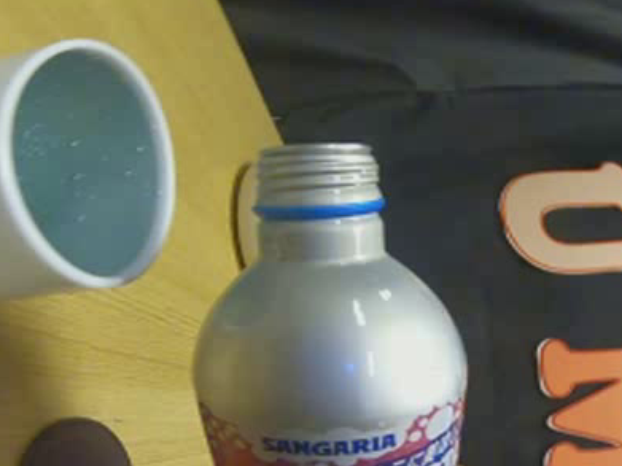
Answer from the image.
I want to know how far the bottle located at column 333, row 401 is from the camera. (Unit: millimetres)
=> 92 millimetres
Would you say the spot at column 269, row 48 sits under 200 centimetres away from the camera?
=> yes
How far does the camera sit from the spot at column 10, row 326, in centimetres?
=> 20.9 centimetres
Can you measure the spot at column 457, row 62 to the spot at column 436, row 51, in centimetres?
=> 4.8 centimetres
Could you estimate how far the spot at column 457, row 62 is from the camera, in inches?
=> 33.9 inches
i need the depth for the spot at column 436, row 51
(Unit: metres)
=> 0.840 metres
